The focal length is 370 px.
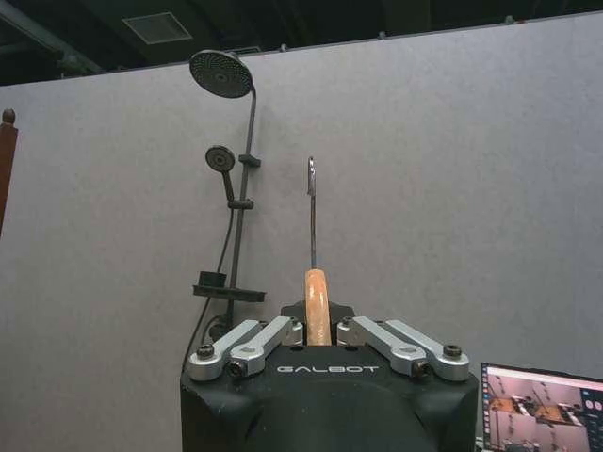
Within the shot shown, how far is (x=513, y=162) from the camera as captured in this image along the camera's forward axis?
50.68 inches

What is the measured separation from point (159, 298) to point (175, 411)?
48.6cm

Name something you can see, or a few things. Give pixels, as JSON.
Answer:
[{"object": "metal hook", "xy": [313, 210]}]

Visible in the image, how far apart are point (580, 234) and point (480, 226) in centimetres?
29.9

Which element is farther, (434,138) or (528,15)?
(528,15)

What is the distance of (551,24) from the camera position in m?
1.26

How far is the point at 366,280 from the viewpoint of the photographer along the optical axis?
4.562ft

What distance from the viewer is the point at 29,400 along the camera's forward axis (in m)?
1.82

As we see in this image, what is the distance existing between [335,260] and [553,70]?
3.360 feet

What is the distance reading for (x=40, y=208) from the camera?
6.573ft

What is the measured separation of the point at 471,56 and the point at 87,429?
229.0 cm

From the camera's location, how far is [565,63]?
128.0 cm

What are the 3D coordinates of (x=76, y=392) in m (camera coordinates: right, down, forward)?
(-1.048, 0.781, 1.739)

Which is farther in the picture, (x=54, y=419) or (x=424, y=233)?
(x=54, y=419)

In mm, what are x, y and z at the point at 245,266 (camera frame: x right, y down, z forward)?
(-219, 164, 1557)

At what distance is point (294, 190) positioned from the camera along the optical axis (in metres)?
1.54

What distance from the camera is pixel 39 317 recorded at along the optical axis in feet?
6.19

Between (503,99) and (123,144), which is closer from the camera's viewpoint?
(503,99)
